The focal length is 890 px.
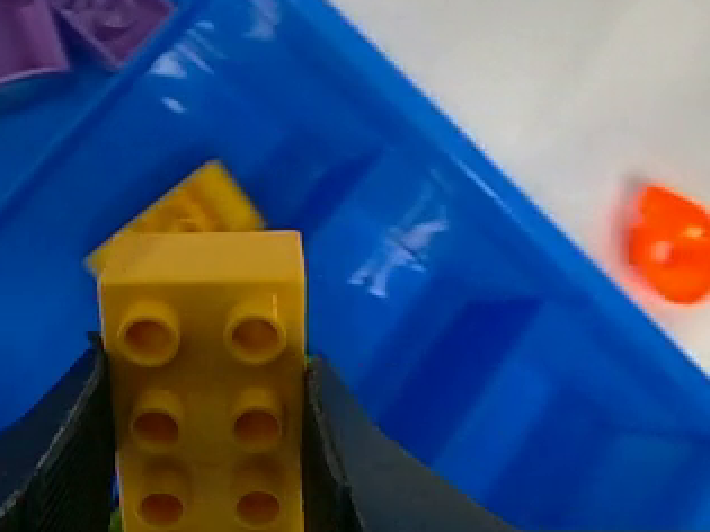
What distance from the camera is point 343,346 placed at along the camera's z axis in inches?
14.04

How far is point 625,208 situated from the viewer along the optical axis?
16.74 inches

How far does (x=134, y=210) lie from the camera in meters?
0.325

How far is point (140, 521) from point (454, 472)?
9.72 inches

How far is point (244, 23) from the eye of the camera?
0.297 metres

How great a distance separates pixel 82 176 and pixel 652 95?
0.272 meters

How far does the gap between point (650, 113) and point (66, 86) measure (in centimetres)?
27.2

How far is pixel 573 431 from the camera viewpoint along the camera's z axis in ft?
1.308

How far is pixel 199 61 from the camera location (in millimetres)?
338

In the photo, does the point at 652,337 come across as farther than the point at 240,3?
Yes

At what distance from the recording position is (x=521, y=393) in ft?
1.279

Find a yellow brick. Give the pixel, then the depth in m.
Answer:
(201, 429), 0.140 m

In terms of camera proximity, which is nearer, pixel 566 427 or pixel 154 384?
pixel 154 384

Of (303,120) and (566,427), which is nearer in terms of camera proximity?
(303,120)

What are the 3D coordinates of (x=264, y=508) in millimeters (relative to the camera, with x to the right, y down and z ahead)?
(-15, 41, 148)

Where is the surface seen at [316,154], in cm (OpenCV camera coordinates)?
(-1.6, -4.4, 34.7)

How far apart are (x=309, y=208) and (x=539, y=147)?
12.2 cm

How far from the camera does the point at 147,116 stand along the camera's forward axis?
1.082 feet
